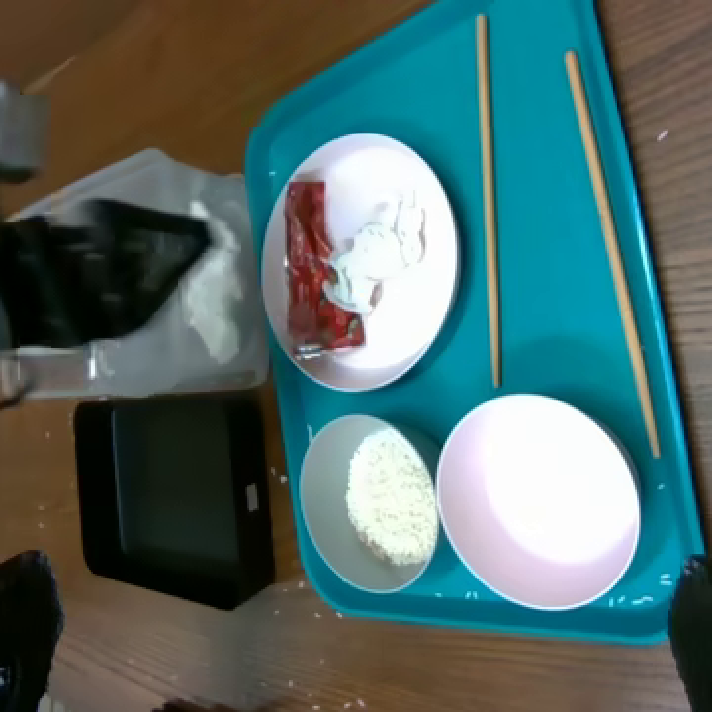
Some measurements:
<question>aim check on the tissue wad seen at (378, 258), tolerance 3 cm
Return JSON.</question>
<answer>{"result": false}</answer>
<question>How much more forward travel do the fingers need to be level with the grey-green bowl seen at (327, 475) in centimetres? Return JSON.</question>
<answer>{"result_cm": 33.3}</answer>
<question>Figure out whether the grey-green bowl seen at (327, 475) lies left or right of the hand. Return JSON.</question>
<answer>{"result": "left"}</answer>
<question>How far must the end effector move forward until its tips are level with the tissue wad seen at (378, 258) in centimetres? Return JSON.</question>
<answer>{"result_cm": 38.7}</answer>
